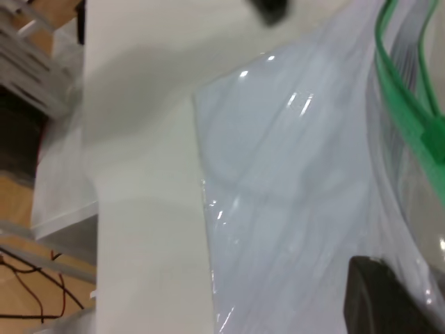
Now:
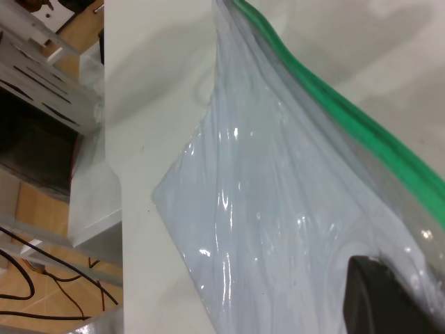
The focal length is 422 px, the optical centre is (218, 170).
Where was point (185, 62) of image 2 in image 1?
[182, 63]
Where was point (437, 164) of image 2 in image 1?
out of view
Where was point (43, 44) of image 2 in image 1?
[13, 12]
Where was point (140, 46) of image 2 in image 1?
[129, 37]
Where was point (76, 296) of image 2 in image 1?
[35, 285]
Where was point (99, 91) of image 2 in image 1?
[72, 70]
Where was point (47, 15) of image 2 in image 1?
out of view
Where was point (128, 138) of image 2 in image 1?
[111, 142]
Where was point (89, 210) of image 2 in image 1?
[55, 201]
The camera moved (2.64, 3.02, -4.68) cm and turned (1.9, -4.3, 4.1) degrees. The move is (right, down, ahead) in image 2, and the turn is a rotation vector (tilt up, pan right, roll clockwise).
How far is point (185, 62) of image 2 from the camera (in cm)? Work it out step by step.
In image 1: (182, 63)
Lens distortion: small
With the camera's turn undone = (182, 63) rotated by (-1.9, 4.3, -4.1) degrees = (207, 80)
Disparity in x = 207 - 185 = 22 px
Pixels from centre = 207 - 218 = -11 px
Depth = (focal length * move right - pixels from centre * move ahead) / disparity = (422 * 2.64 - (-11) * (-4.68)) / 22 = (1114.08 - 51.48) / 22 = 1062.6 / 22 = 48.3 cm
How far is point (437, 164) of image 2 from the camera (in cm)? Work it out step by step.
In image 1: out of view, so can't triangulate
Depth by eye ~ 26.9 cm
